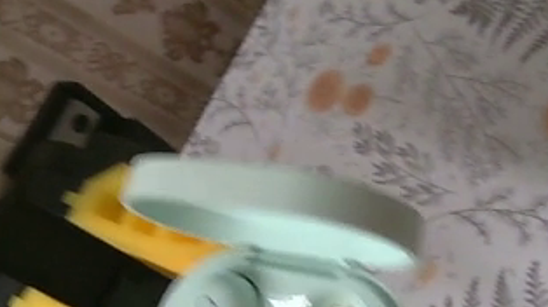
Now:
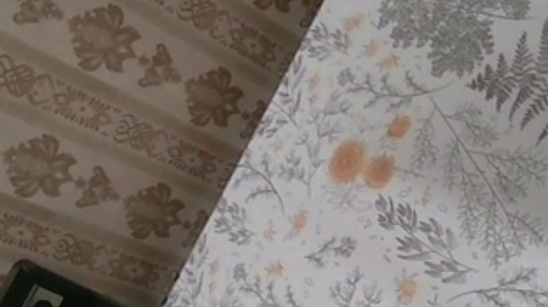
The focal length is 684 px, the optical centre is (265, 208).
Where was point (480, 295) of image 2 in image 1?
[456, 216]
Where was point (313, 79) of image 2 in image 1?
[292, 11]
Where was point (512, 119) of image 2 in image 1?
[494, 43]
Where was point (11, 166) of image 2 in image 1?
out of view
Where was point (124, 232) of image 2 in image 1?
hidden
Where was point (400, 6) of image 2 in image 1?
out of view
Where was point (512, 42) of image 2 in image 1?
out of view
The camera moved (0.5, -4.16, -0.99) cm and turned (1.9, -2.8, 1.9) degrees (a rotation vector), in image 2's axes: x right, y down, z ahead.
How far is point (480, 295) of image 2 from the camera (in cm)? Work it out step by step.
In image 1: (456, 216)
Lens distortion: small
Corrected for the turn = (456, 216) rotated by (-1.9, 2.8, -1.9) degrees = (493, 232)
Parallax in y = 232 − 295 = -63 px
Pixels from centre = 232 − 208 = 24 px
Depth = (focal length × move down − pixels from centre × move ahead) / parallax = (684 × (-4.16) − 24 × (-0.99)) / (-63) = (-2845.44 − (-23.76)) / (-63) = -2821.68 / (-63) = 44.8 cm
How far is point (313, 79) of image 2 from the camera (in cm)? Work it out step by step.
In image 1: (292, 11)
Lens distortion: small
Corrected for the turn = (292, 11) rotated by (-1.9, 2.8, -1.9) degrees = (319, 33)
Parallax in y = 33 − 79 = -46 px
Pixels from centre = 33 − 208 = -175 px
Depth = (focal length × move down − pixels from centre × move ahead) / parallax = (684 × (-4.16) − (-175) × (-0.99)) / (-46) = (-2845.44 − 173.25) / (-46) = -3018.69 / (-46) = 65.6 cm
